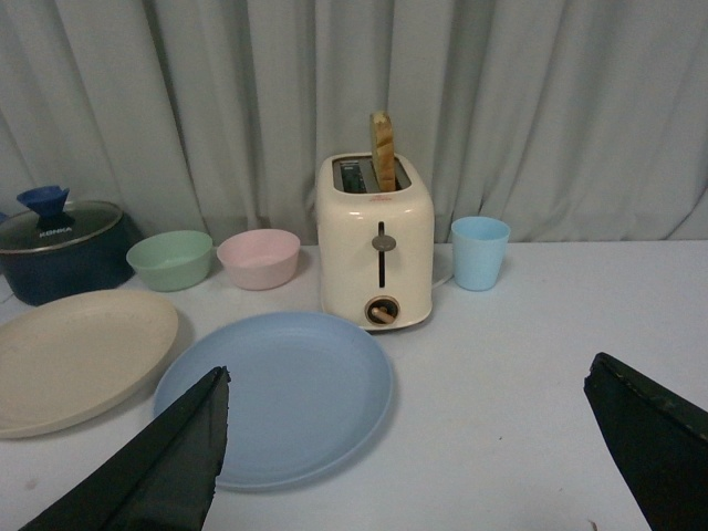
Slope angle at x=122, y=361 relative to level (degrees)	2°
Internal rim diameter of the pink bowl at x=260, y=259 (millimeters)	107 millimetres
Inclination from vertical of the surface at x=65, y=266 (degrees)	5°
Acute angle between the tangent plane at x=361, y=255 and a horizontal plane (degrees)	87°
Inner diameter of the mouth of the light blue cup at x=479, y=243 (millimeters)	68 millimetres
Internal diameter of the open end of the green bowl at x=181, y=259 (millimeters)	105 millimetres
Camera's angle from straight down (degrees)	60°
